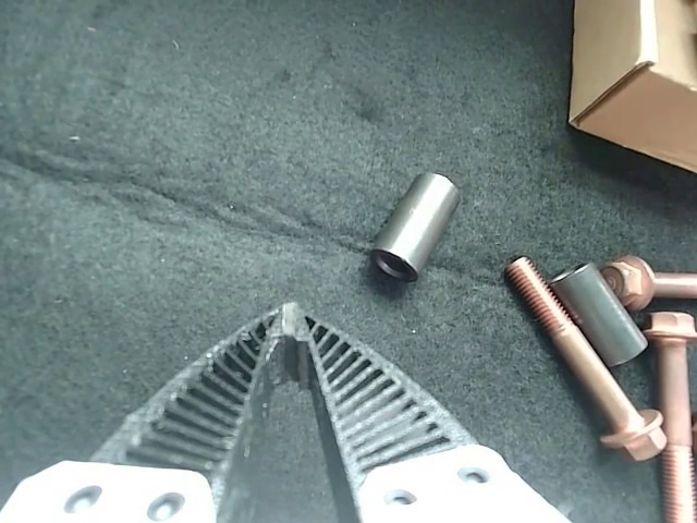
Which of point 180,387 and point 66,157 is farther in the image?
point 66,157

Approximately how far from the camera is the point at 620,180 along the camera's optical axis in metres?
0.206

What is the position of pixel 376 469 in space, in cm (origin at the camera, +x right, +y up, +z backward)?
(0.6, -3.5, -8.1)

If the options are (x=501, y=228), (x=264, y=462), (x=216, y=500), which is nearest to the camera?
(x=216, y=500)

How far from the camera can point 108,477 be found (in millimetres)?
73

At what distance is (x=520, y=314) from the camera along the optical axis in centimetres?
17.3

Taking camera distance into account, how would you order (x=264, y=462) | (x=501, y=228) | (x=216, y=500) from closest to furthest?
(x=216, y=500), (x=264, y=462), (x=501, y=228)

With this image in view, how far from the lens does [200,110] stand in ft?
0.547

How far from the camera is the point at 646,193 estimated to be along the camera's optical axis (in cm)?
20.8

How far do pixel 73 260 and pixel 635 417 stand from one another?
0.574 ft

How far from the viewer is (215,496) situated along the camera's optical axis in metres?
0.074

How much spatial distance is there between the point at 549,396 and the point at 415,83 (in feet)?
0.408

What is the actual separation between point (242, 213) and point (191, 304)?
0.110ft

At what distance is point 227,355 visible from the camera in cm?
10.6

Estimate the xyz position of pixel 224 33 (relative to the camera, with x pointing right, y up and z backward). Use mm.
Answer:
(-41, 80, -179)

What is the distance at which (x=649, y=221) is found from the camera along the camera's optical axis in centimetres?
20.2

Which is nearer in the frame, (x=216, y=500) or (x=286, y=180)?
(x=216, y=500)

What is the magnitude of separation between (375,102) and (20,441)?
0.153m

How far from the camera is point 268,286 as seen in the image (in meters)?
0.153

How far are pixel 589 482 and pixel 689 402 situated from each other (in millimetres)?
52

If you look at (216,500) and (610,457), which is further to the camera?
(610,457)

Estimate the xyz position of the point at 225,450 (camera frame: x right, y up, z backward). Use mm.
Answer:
(-19, -33, -85)

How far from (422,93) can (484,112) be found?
27 mm
